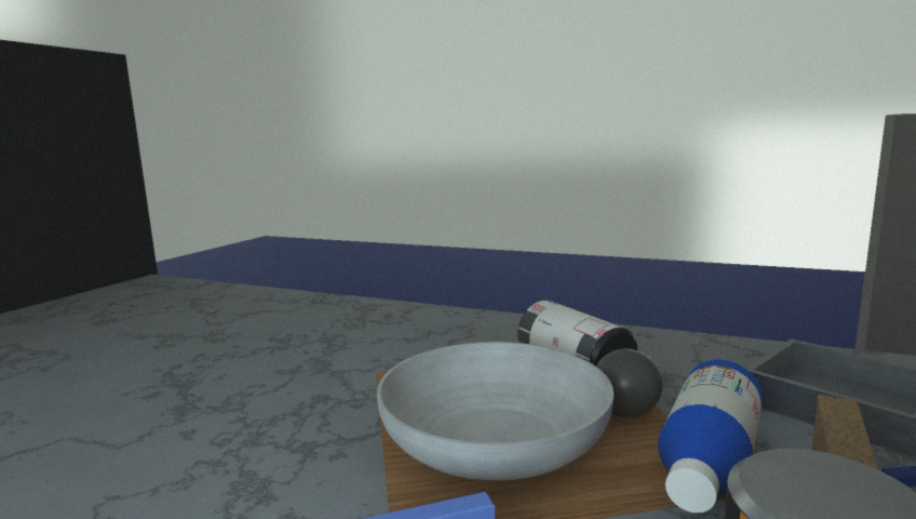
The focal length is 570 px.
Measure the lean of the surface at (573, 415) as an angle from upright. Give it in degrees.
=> 54 degrees
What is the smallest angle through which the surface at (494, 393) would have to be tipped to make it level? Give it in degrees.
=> 34 degrees
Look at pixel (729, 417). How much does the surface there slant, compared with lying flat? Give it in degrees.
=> 29 degrees
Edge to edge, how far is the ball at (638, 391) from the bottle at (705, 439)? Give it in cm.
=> 1.6 centimeters
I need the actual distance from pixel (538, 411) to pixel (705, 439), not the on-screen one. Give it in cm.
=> 16.7 centimeters
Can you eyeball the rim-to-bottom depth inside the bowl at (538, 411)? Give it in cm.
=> 5.0 centimeters
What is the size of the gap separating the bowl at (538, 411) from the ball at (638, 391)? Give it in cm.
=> 0.7 centimeters
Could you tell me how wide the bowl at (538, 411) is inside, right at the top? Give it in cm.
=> 18.4 centimeters
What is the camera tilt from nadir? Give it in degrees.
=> 78 degrees
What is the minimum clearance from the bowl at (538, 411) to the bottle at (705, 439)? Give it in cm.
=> 3.7 centimeters
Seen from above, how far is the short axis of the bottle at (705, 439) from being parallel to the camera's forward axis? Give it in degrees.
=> 59 degrees
